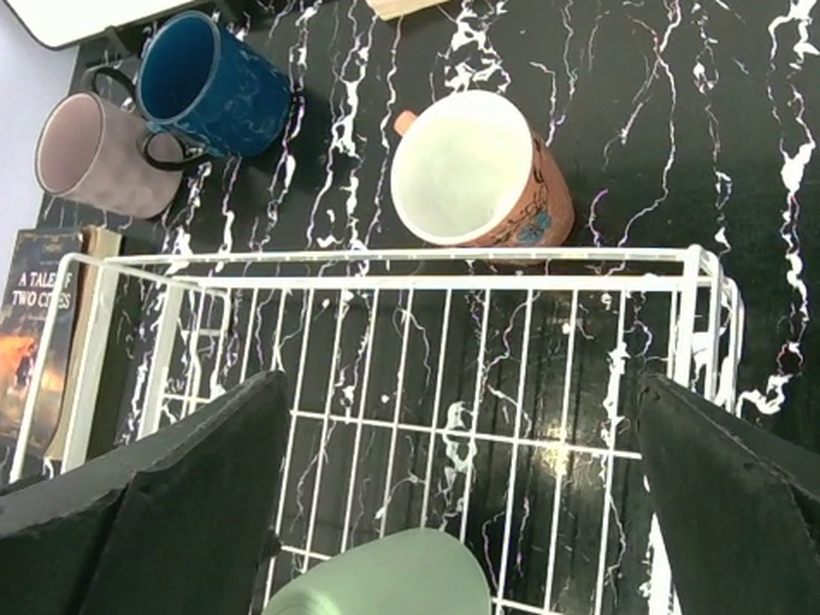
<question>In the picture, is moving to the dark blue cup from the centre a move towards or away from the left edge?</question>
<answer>Towards</answer>
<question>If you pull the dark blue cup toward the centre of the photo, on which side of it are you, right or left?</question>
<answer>Right</answer>
